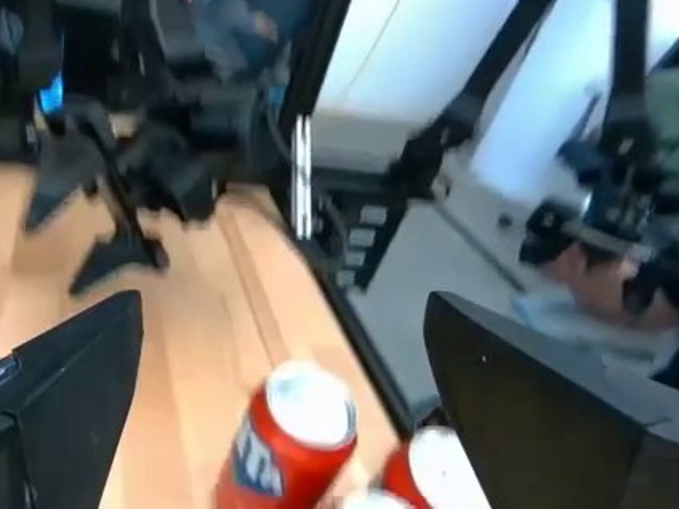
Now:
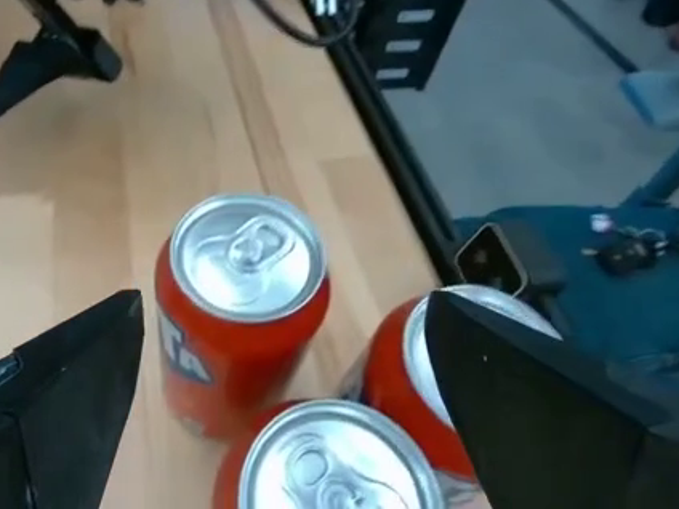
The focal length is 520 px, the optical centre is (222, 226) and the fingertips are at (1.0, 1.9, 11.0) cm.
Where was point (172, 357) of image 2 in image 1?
[251, 474]
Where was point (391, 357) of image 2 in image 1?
[400, 475]
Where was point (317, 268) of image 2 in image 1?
[352, 419]
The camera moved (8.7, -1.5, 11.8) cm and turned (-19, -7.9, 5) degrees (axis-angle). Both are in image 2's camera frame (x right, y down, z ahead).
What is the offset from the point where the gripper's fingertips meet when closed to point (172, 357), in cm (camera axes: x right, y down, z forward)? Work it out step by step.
Match in image 1: (251, 474)
Lens distortion: small
With the camera's turn undone = (251, 474) rotated by (19, 7.9, -5) degrees = (331, 282)
Shift in x = 331 − 172 = 159 px
Pixels from centre = 331 − 222 = 109 px
Depth = (focal length × move right − pixels from centre × move ahead) / shift = (520 × 8.7 − 109 × 11.8) / 159 = (4524 − 1286.2) / 159 = 3237.8 / 159 = 20.4 cm
Right of the camera = (x − centre x) × depth / focal length = (172 − 222) × 20.4 / 520 = -2.0 cm
Down from the camera = (y − centre y) × depth / focal length = (357 − 226) × 20.4 / 520 = 5.1 cm
Offset = (right, down, depth) − fingertips = (-2.0, 5.1, 20.4) − (1.0, 1.9, 11.0) = (-3.0, 3.2, 9.4) cm
Would the fingertips close on that exact spot? no
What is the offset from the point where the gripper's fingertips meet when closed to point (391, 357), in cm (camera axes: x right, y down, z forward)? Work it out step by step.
Match in image 1: (400, 475)
Lens distortion: small
With the camera's turn undone = (400, 475) rotated by (19, 7.9, -5) degrees = (478, 276)
Shift in x = 478 − 391 = 87 px
Pixels from centre = 478 − 222 = 256 px
Depth = (focal length × move right − pixels from centre × move ahead) / shift = (520 × 8.7 − 256 × 11.8) / 87 = (4524 − 3020.8) / 87 = 1503.2 / 87 = 17.3 cm
Right of the camera = (x − centre x) × depth / focal length = (391 − 222) × 17.3 / 520 = 5.6 cm
Down from the camera = (y − centre y) × depth / focal length = (357 − 226) × 17.3 / 520 = 4.4 cm
Offset = (right, down, depth) − fingertips = (5.6, 4.4, 17.3) − (1.0, 1.9, 11.0) = (4.6, 2.5, 6.3) cm
Would the fingertips close on that exact spot? no
